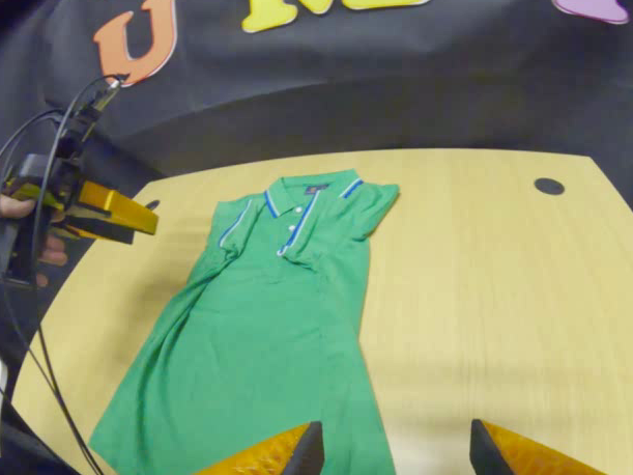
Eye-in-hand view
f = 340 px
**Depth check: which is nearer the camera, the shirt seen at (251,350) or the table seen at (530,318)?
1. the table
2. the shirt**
1

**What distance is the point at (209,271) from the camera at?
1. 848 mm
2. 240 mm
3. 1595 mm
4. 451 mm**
4

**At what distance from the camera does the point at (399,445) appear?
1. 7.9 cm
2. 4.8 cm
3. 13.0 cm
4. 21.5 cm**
4

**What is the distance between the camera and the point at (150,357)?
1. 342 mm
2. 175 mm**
1

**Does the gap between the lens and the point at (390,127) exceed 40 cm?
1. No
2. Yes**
2

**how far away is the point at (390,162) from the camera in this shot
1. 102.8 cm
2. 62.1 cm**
2

